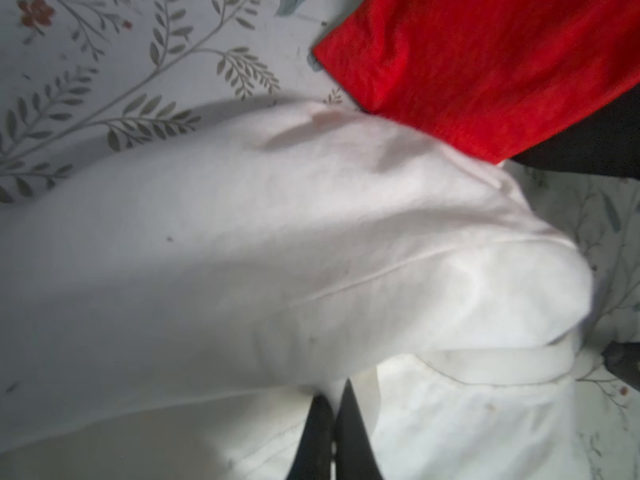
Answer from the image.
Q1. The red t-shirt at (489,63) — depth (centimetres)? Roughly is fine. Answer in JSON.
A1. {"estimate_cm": 11}

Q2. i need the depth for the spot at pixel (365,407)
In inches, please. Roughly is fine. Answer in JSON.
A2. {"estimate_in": 5}

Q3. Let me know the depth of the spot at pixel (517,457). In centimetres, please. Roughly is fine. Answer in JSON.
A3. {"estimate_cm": 15}

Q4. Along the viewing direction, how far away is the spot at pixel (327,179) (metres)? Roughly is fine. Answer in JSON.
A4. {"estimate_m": 0.10}

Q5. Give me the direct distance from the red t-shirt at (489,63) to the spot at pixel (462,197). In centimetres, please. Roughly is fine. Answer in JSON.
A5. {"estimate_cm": 6}

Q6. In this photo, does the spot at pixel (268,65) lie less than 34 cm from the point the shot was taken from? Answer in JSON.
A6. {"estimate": true}

